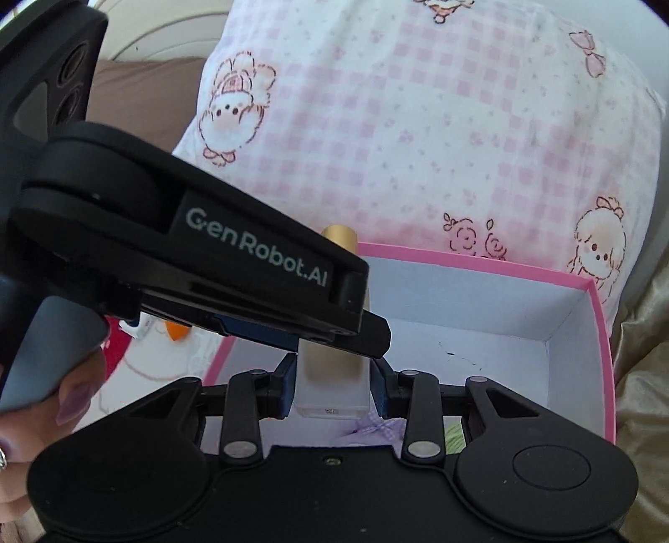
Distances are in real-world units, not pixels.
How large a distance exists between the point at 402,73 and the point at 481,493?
362mm

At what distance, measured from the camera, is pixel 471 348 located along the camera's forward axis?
29.7cm

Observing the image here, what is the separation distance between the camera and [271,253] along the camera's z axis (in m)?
0.062

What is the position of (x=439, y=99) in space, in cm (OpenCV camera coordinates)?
(11.7, -20.5, 27.7)

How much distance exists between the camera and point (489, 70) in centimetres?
24.5

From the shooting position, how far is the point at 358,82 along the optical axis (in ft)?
0.952

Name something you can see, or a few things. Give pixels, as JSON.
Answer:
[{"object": "fingernail", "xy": [73, 403]}]

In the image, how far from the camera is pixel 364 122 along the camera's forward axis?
0.308 metres

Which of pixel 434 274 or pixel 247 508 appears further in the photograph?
pixel 434 274

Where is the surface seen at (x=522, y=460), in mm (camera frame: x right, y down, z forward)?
(39, 35, 48)

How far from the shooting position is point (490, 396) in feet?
0.268

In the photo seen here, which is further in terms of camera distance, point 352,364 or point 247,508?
point 352,364

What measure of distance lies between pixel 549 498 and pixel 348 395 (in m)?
0.092

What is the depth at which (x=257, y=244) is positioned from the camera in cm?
6.0

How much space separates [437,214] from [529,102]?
0.177 m

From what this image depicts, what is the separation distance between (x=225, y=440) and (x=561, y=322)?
1.035ft

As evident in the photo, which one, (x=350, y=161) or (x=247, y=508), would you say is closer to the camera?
(x=247, y=508)

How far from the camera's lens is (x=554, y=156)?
0.252 meters
